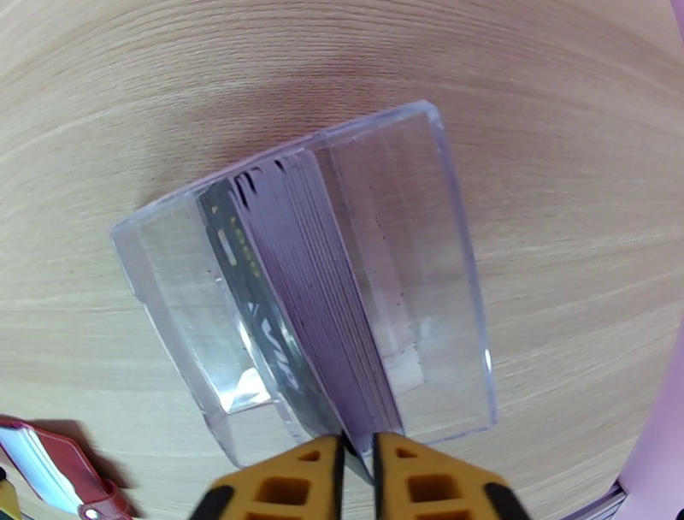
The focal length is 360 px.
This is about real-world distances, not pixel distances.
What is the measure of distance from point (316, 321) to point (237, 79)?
0.342 ft

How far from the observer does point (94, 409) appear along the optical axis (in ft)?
0.52

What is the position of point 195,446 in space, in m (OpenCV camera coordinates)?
(-0.090, 0.101, 0.170)

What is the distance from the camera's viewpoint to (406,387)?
0.17 metres

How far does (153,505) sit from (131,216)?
0.21 m

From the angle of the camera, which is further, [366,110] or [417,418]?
[417,418]

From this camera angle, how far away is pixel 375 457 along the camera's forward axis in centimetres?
7.9

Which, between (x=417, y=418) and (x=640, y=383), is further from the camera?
(x=640, y=383)

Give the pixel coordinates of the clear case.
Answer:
(316, 300)

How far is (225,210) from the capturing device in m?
0.08

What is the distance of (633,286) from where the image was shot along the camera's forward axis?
0.18 metres

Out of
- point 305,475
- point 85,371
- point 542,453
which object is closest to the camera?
point 305,475

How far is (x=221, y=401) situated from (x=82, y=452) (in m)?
0.13

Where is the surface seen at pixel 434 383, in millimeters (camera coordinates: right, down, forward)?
(41, 58, 174)

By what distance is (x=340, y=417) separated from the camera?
0.09 meters

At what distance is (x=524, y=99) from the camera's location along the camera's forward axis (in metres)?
0.14

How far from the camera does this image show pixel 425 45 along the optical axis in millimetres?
129
